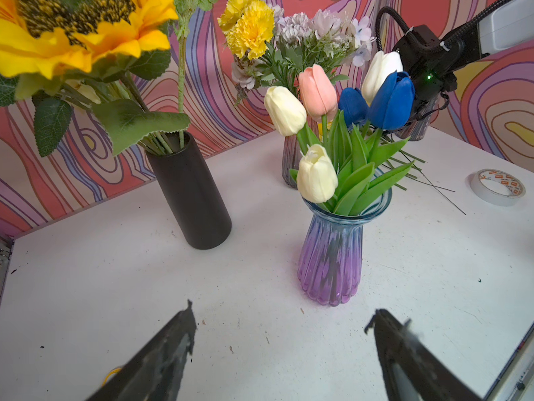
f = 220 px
Prompt: Out of the purple vase at x=329, y=272 and the black vase at x=183, y=173, which is closer to the end effector?
A: the purple vase
B: the black vase
Response: A

